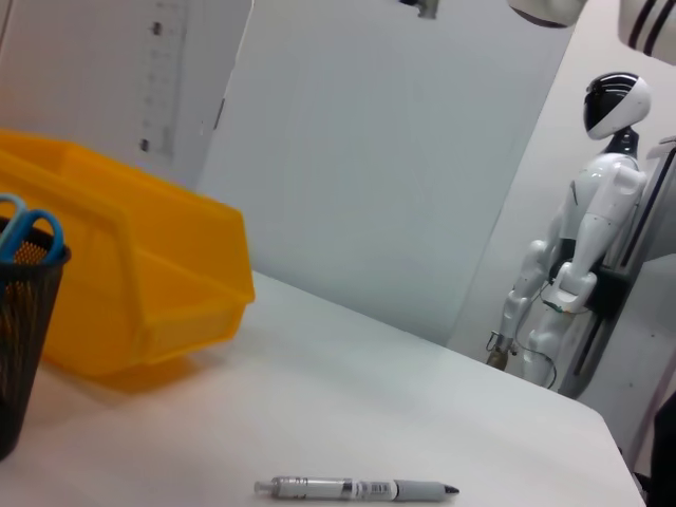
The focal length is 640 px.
Q: Checking: how far is point (415, 273) from my camera right now?
A: 0.848 meters.
Q: Not the pixel distance, the real one: how far is point (509, 461) from point (415, 273)?
A: 0.349 meters.
Q: Report the depth difference of point (662, 108) with respect to point (124, 146).
A: 1.567 meters.
Q: which is deeper point (509, 461) or point (177, 453)
A: Point (509, 461).
Q: I want to know how far point (324, 73) is from the camera.
A: 0.852 meters.
Q: How far off is point (635, 429) from whoever took this picture?
A: 1.903 meters.
Q: How far off is point (324, 73) from point (124, 146)?
A: 0.289 meters.
Q: What's the distance between point (662, 108) and point (177, 453)?
A: 2.357 meters.
